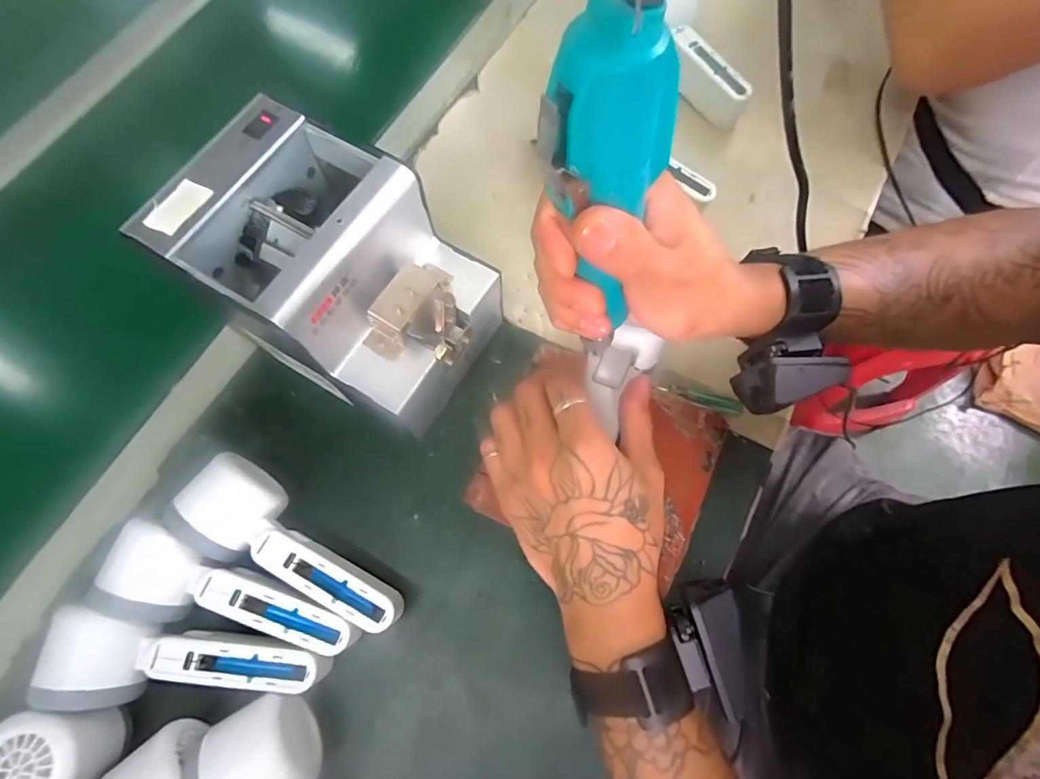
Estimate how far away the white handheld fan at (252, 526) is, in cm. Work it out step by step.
Endpoints: (194, 476), (398, 619)
Real size ~ 16.7 cm
Size in the image = sqrt((398 - 194)**2 + (619 - 476)**2) = 249 px
Focal length ~ 500 px
Depth = focal length * real size / size in the image = 500 * 16.7 / 249 = 33.5 cm
